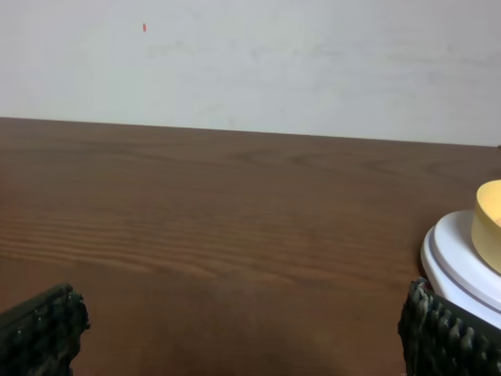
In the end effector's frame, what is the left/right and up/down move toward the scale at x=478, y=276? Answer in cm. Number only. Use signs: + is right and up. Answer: [+19.4, -11.6]
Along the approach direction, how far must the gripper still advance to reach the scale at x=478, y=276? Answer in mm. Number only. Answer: 149
